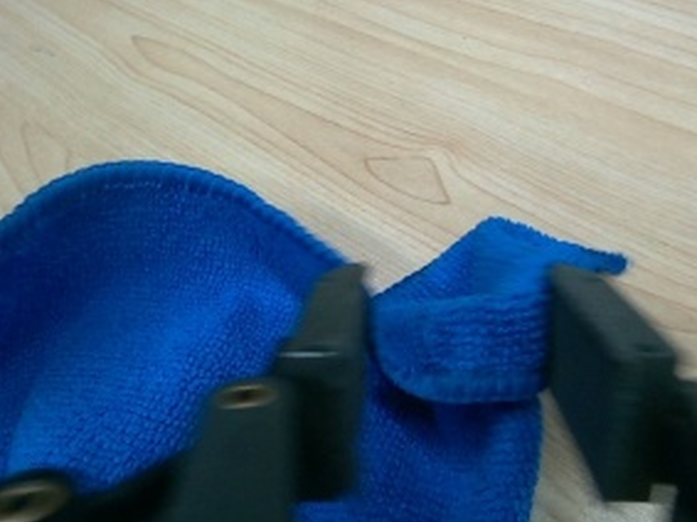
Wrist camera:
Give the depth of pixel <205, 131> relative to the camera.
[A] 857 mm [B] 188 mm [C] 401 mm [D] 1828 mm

[B] 188 mm

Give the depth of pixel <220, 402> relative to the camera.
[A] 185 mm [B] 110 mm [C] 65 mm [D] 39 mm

[C] 65 mm

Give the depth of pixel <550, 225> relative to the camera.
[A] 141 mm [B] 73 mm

[A] 141 mm

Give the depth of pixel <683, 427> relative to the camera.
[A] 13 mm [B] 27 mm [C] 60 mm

[C] 60 mm

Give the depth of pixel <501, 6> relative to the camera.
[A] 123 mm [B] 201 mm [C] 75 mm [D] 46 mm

[B] 201 mm

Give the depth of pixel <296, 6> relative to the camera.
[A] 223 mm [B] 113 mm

[A] 223 mm

